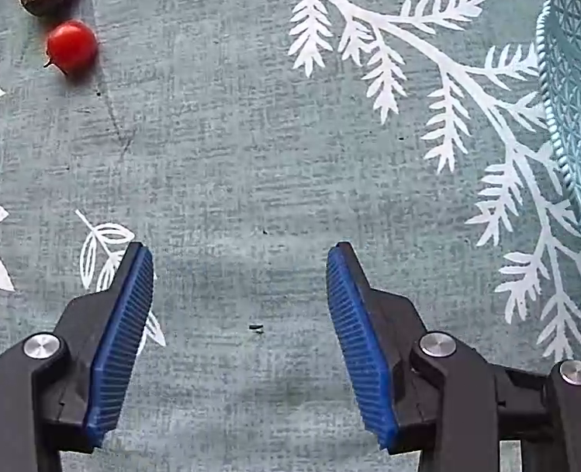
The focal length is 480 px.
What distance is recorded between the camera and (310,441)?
0.605ft

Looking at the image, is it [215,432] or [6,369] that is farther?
[215,432]

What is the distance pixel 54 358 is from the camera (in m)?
0.076

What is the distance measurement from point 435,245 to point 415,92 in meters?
0.066

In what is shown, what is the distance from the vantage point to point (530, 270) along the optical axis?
0.178m

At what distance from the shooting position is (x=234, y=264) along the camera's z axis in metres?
0.200

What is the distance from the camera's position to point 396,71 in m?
0.199

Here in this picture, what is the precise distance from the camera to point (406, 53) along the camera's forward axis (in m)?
0.199

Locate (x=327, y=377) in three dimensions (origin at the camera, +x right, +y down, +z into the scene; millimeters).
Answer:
(16, 58, 188)

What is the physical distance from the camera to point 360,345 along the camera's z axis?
0.093m

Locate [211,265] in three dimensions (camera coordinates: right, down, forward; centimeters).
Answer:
(-3.3, 1.3, 20.2)

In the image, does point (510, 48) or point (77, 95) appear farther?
point (77, 95)

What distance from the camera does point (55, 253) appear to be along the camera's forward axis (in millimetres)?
219

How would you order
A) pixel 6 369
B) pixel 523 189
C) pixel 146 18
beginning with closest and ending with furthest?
pixel 6 369, pixel 523 189, pixel 146 18

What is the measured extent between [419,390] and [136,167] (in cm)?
17.9

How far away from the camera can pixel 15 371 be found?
0.233 ft

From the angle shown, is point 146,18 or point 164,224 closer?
point 164,224

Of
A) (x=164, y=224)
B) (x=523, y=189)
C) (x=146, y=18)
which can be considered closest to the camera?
(x=523, y=189)

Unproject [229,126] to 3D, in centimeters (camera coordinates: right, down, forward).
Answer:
(-2.8, -5.0, 21.1)

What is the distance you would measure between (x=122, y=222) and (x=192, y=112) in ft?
0.204

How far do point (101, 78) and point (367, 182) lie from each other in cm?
15.1

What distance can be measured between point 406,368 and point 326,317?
0.356ft

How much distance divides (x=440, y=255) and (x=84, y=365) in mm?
145
